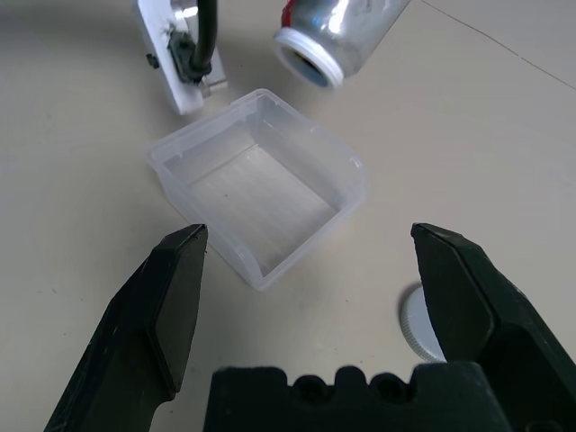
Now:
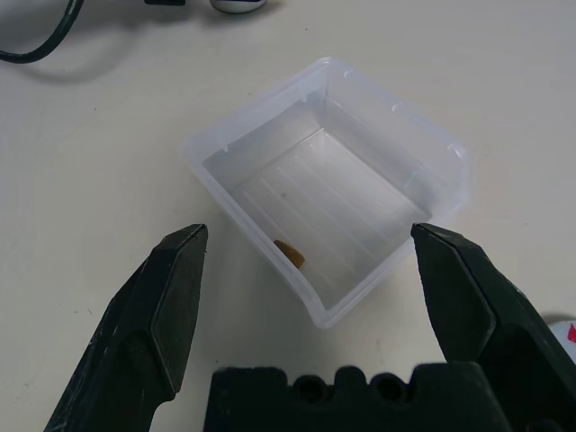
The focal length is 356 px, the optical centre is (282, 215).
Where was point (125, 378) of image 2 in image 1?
on the gripper
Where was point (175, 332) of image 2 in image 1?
on the gripper
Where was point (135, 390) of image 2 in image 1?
on the gripper
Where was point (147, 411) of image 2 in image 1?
on the gripper
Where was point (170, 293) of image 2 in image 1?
on the gripper
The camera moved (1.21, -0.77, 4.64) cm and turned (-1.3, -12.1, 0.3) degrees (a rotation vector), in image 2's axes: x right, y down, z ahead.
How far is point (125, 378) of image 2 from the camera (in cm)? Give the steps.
Match in image 1: it moves with the camera, so can't triangulate
Depth ≈ 7.4 cm
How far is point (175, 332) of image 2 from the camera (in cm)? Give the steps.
Match in image 1: it moves with the camera, so can't triangulate
Depth ≈ 9.1 cm
